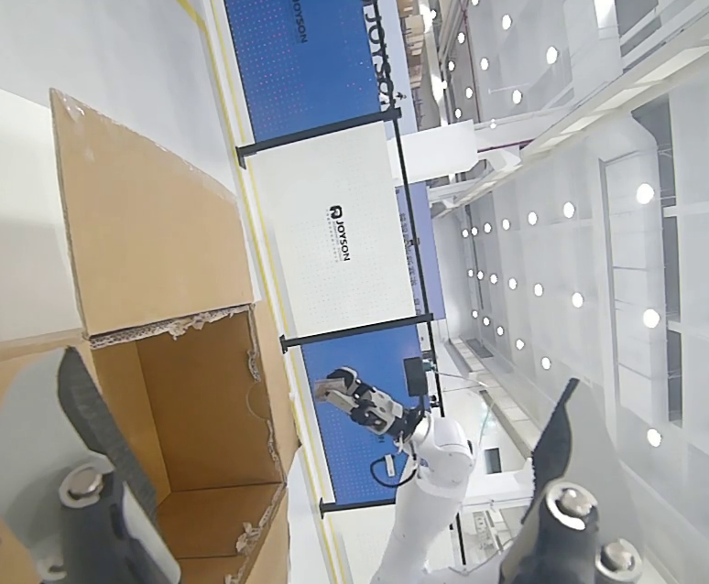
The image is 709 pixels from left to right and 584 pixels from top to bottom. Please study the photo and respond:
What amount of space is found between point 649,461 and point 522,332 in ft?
9.438

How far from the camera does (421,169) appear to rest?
5.876 m

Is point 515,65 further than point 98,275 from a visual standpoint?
Yes

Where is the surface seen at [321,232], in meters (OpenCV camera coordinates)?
(-0.232, -0.411, 3.207)

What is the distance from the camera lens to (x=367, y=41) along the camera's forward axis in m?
3.068

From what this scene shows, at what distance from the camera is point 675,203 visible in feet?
15.525

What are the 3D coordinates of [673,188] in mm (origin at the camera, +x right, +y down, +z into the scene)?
(3320, -1081, 4759)

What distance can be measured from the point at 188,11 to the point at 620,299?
5367 millimetres

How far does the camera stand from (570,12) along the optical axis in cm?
511.3

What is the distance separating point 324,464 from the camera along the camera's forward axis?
11.484 ft

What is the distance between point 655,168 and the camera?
4884 mm

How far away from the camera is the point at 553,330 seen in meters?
6.791

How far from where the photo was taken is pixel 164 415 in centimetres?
51.5

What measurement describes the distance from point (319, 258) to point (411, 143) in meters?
3.210

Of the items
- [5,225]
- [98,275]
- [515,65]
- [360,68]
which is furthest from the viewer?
[515,65]

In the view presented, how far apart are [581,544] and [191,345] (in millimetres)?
499

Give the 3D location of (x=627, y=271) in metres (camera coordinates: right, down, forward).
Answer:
(3.256, -0.246, 5.371)

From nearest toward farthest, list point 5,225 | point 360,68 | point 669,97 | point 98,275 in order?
1. point 98,275
2. point 5,225
3. point 360,68
4. point 669,97

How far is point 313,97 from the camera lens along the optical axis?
312.1 centimetres

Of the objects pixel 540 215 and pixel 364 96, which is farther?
pixel 540 215

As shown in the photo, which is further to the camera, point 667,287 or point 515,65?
point 515,65

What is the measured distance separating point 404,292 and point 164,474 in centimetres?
280.1

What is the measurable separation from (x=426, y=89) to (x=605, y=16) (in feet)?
11.321
